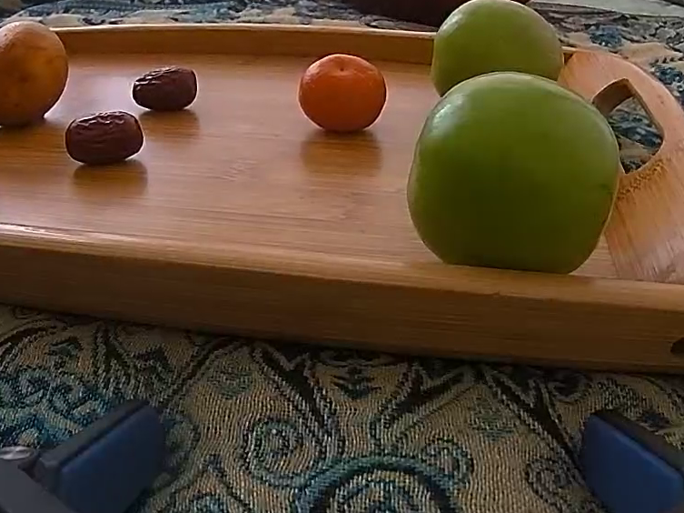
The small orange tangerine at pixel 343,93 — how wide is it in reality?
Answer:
3.6 cm
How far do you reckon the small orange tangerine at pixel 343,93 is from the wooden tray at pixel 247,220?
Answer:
7.9 cm
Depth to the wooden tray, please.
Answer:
22.1 cm
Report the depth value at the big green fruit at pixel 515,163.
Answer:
16.1 cm
